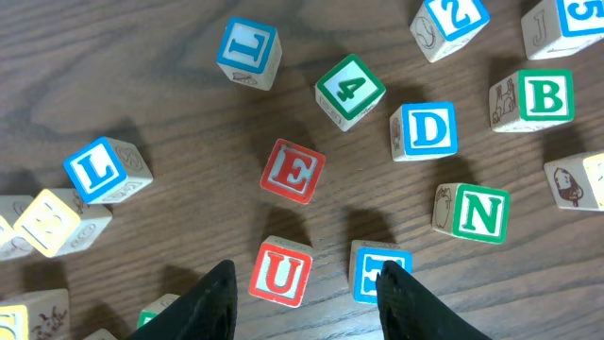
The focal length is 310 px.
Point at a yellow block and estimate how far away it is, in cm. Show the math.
Pixel: (47, 222)
Edges: (31, 243), (64, 203)
Apparent span = √((64 - 31)² + (243 - 203)²) = 52 px
Real span ≈ 3.0 cm
Distance = focal length · real span / apparent span = 310 · 3.0 / 52 = 17.9 cm
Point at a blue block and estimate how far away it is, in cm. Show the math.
Pixel: (97, 174)
Edges: (73, 184), (117, 157)
Apparent span = √((117 - 73)² + (184 - 157)²) = 52 px
Real span ≈ 3.0 cm
Distance = focal length · real span / apparent span = 310 · 3.0 / 52 = 17.9 cm
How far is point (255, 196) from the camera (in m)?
0.204
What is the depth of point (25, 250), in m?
0.200
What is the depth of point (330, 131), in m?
0.205
